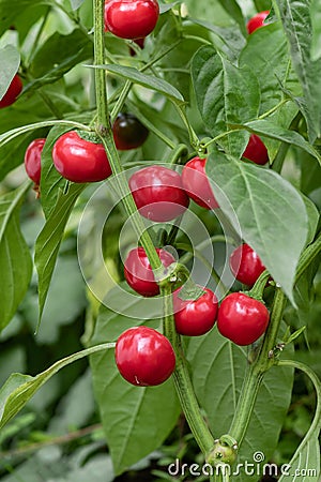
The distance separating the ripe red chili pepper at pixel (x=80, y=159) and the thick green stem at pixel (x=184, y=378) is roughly 10.2 centimeters.
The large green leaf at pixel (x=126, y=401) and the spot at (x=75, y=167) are 21.5 centimeters apart.
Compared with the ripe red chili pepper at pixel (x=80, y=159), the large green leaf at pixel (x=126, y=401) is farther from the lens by 17.9 centimeters.
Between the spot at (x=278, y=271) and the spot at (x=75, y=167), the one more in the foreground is the spot at (x=278, y=271).
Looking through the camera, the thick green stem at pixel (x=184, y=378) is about 50.1 centimeters away.
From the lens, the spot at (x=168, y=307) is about 49.3 centimeters away.
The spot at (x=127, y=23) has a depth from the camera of 50.8 centimeters.
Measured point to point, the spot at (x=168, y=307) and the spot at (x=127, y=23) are 12.4 centimeters apart.
